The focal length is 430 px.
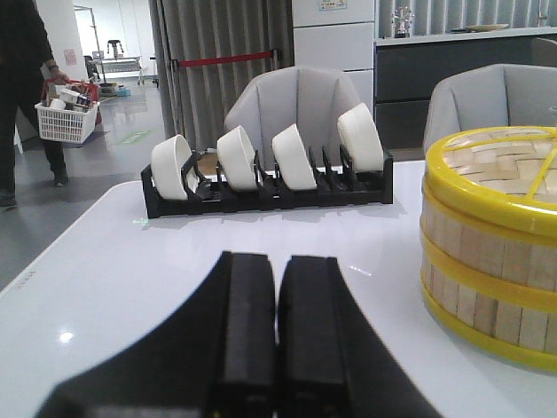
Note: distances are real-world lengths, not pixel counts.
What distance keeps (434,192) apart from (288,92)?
3.898ft

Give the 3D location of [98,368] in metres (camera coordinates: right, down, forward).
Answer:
(-0.028, 0.025, 0.070)

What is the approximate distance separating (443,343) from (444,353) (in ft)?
0.048

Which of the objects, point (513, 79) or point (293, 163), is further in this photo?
point (513, 79)

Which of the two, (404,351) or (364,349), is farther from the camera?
(404,351)

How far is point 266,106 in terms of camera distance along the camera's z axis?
1.511 meters

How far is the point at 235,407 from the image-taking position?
7.6 centimetres

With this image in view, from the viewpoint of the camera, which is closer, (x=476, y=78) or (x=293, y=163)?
(x=293, y=163)

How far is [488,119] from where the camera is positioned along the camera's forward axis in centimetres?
103.5

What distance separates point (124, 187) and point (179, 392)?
86.6 centimetres

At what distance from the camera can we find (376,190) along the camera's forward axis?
701 mm

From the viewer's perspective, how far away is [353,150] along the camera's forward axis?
0.701 meters

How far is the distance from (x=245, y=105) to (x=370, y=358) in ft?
4.747

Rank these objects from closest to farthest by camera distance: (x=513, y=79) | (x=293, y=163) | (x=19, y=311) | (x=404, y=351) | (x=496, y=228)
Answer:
(x=496, y=228), (x=404, y=351), (x=19, y=311), (x=293, y=163), (x=513, y=79)

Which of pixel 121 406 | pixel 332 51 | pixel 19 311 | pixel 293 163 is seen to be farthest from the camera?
pixel 332 51

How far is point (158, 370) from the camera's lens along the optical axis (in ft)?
0.236

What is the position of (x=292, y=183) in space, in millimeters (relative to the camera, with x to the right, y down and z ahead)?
(22, -42, 707)

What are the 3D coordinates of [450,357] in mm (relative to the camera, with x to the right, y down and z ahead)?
(146, 126, 380)

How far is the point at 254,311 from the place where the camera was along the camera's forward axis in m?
0.093

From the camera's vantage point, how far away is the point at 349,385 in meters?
0.073

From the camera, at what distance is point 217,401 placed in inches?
3.01

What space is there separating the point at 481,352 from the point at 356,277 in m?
0.157

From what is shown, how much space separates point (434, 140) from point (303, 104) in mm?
634
